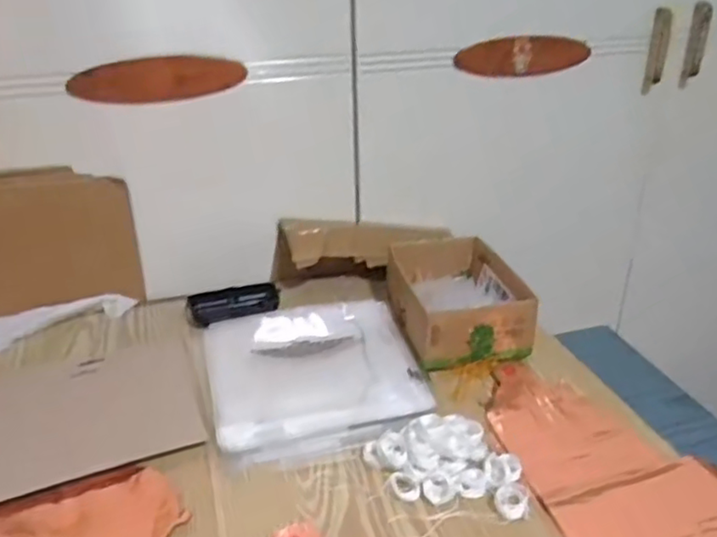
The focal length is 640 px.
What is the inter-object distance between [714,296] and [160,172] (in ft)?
3.57

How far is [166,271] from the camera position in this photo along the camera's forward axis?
83.9 cm

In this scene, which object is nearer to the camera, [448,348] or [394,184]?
[448,348]

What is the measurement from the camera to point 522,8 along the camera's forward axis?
1.71m

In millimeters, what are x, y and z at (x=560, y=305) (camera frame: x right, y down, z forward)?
(454, 83, 1444)

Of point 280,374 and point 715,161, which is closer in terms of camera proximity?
point 280,374

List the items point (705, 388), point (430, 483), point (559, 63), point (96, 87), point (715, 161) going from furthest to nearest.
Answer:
point (705, 388), point (715, 161), point (559, 63), point (96, 87), point (430, 483)

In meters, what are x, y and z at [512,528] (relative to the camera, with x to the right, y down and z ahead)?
(0.120, 0.202, 0.498)

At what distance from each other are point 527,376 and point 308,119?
0.42 metres

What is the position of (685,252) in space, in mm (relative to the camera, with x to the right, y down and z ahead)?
(647, -31, 1267)

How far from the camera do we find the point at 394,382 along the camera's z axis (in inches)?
25.60

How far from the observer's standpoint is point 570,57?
0.87 metres

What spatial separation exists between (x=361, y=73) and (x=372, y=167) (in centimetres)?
12.8

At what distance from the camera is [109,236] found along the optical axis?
31.71 inches

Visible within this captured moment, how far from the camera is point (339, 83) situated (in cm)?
81.6

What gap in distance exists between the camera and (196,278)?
0.85m

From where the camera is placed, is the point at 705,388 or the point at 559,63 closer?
the point at 559,63

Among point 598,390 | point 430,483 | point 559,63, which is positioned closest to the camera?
point 430,483

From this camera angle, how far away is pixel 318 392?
0.64m

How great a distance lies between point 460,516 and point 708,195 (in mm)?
987

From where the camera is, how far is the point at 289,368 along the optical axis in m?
0.68

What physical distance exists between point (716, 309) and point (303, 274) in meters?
0.90

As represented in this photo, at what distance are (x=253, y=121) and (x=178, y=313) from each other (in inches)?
10.15
